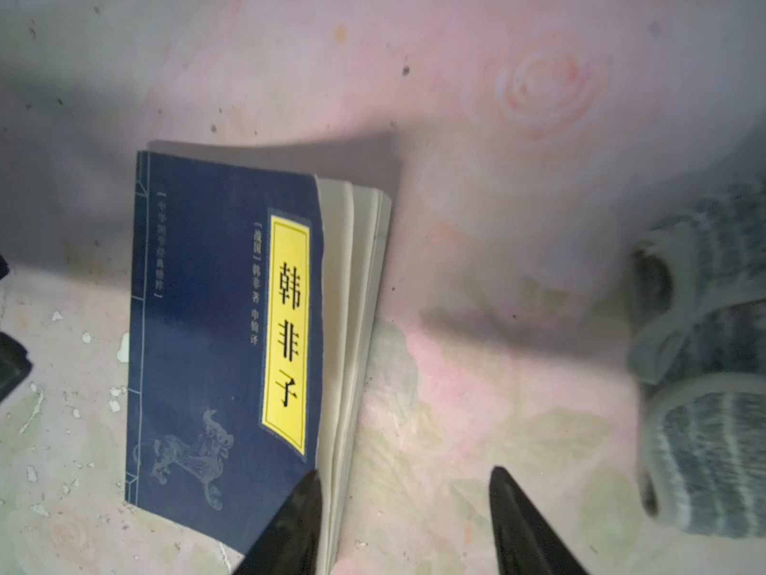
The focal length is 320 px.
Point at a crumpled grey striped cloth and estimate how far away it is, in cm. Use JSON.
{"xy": [749, 447], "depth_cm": 11.6}
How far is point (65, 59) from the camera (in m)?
0.169
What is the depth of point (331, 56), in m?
0.143
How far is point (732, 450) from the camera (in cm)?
11.8
